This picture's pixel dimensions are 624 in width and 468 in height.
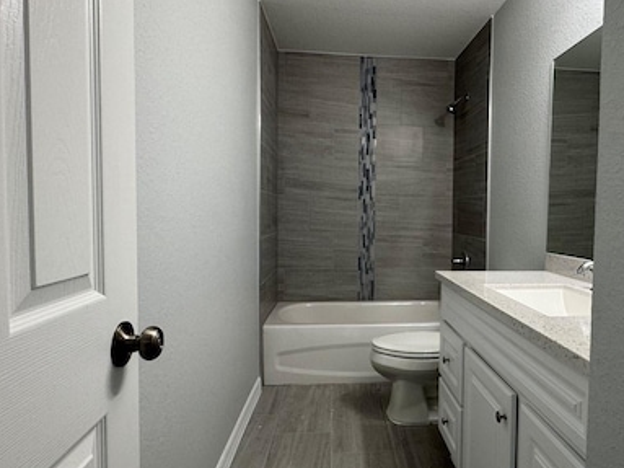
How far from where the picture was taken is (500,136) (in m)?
2.56

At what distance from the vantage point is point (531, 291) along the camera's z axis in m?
1.67

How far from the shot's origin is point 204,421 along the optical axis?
5.69ft

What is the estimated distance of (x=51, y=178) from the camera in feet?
1.88

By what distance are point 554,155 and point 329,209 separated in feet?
6.47

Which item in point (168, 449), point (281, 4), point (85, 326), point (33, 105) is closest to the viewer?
point (33, 105)

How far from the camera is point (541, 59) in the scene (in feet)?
6.67

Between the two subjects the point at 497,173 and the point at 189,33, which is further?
the point at 497,173

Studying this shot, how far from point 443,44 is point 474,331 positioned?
2.46 meters

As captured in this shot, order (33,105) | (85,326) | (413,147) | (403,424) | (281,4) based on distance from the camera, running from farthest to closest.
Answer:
1. (413,147)
2. (281,4)
3. (403,424)
4. (85,326)
5. (33,105)

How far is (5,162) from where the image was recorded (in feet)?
1.62

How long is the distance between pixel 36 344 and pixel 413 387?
217 centimetres

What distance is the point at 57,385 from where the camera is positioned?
1.91 feet

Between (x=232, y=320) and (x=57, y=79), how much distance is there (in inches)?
66.6

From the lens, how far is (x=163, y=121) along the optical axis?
1311 mm

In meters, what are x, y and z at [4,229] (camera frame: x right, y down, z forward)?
(-0.29, 0.00, 0.49)

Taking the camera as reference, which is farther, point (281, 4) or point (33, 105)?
point (281, 4)

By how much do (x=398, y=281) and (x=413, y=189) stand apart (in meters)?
0.76

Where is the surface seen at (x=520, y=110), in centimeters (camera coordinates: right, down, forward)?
(111, -66, 228)

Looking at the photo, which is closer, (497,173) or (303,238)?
(497,173)

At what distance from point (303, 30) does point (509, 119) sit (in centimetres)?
155

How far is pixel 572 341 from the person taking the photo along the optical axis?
0.87 meters

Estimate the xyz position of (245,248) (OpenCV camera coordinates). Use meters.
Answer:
(-0.32, 0.08, 2.48)
